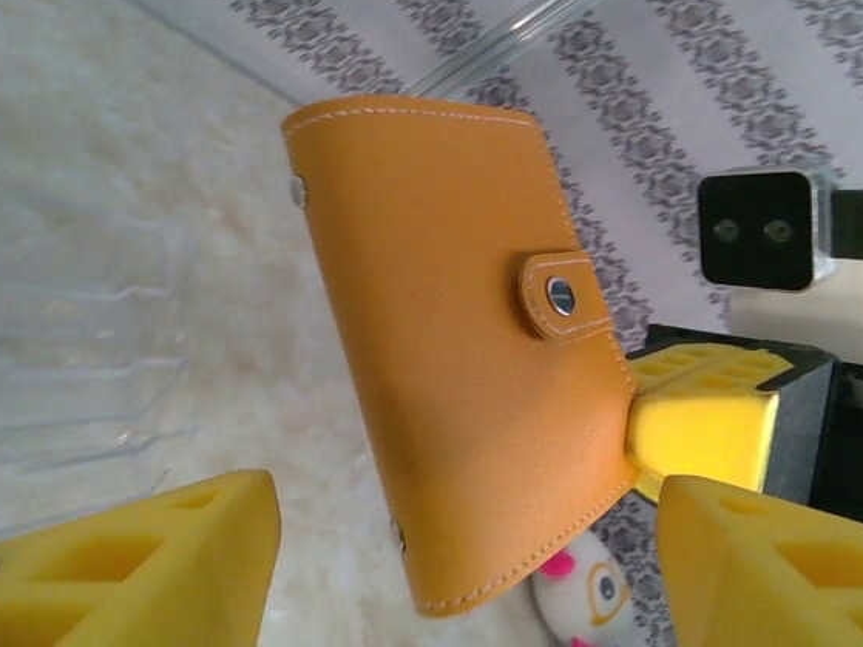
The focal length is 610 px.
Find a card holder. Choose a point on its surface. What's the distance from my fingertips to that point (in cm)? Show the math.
Where the fingertips would meet: at (467, 503), depth ≈ 9.4 cm
Card holder: at (491, 376), depth ≈ 13.2 cm
Ahead = object depth - fingertip depth = 13.2 - 9.4 = 3.8 cm
Right of the fingertips ≈ 0.6 cm
Down from the fingertips ≈ -1.4 cm
Distance = √(ahead² + right² + down²) = √(3.8² + 0.6² + (-1.4)²) = 4.1 cm
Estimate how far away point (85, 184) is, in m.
0.36
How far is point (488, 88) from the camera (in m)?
0.88
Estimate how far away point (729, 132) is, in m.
0.75
